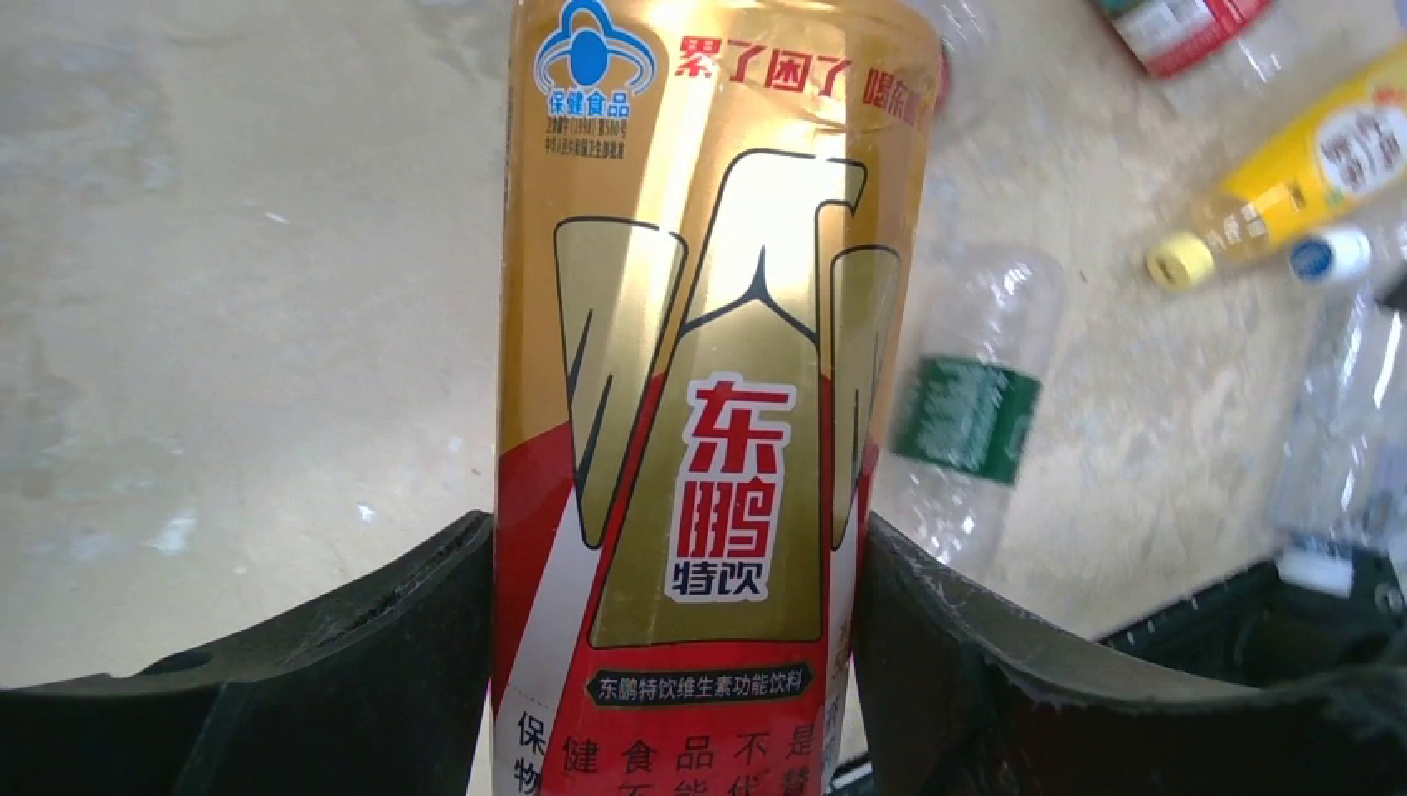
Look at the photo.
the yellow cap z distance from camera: 39cm
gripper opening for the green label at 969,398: 6cm
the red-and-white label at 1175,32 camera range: 38cm
